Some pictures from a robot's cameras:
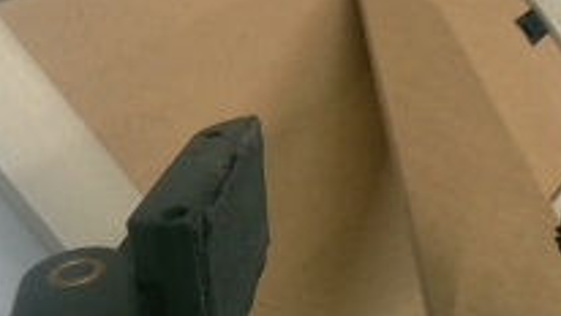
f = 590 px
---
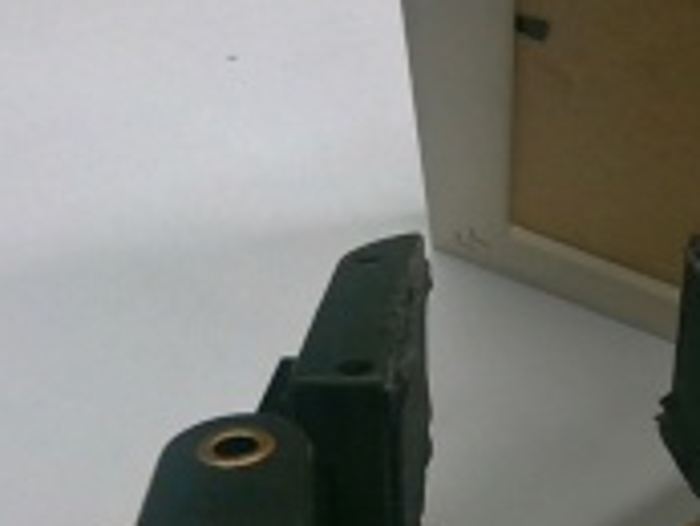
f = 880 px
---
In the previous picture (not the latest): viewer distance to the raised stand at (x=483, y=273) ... 117 mm.
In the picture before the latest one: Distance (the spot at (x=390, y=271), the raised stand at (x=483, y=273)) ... 74 mm.
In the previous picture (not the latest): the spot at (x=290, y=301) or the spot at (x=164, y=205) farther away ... The spot at (x=290, y=301).
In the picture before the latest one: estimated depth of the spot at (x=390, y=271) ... 190 mm.
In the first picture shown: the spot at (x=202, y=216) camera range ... 81 mm.
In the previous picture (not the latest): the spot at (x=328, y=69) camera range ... 209 mm.
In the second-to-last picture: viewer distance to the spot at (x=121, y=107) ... 174 mm.
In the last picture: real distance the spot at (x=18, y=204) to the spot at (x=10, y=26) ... 96 mm.
